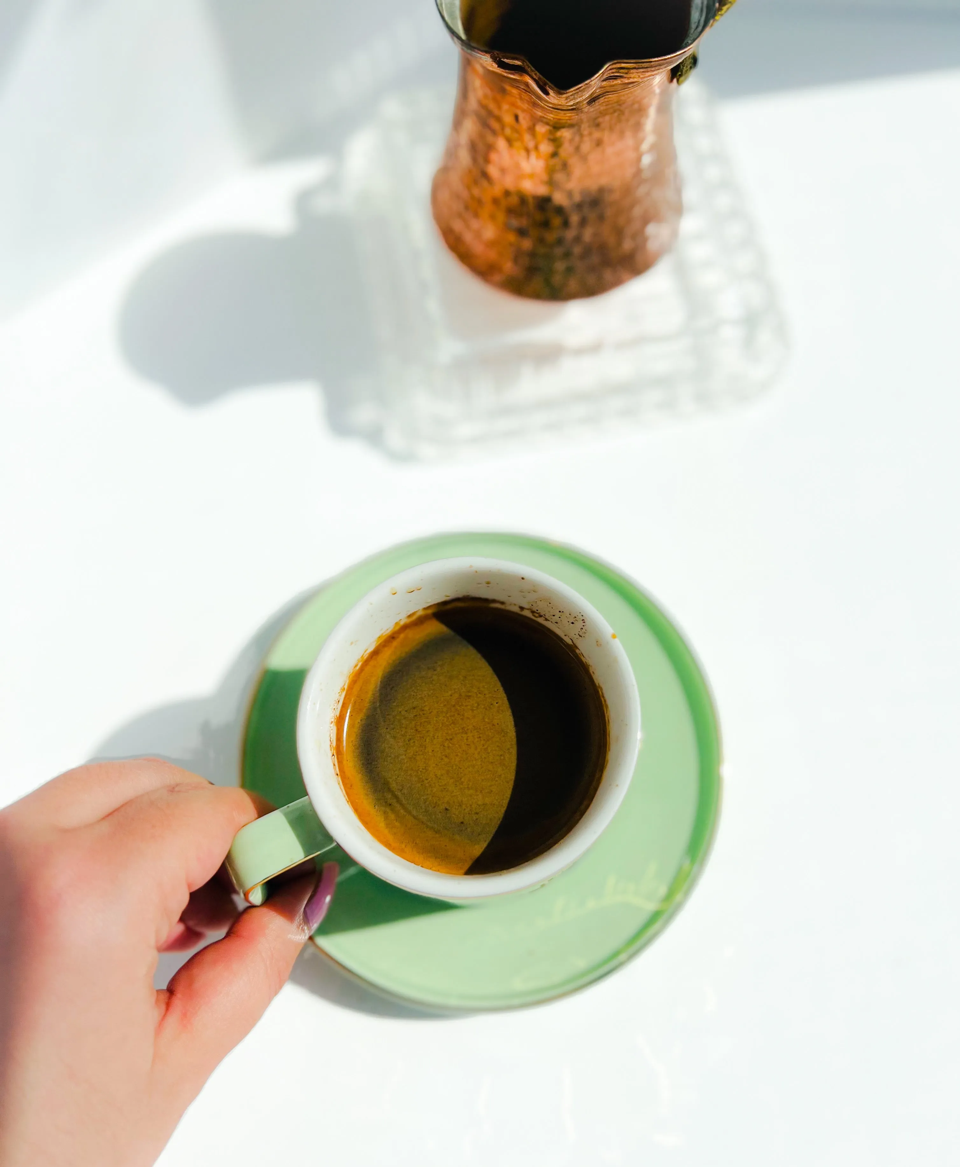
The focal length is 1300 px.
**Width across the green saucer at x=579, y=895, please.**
about 115 millimetres

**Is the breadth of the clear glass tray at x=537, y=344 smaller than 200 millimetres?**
yes

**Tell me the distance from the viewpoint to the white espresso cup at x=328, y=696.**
about 295 millimetres

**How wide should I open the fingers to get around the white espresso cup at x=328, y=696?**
about 74 millimetres

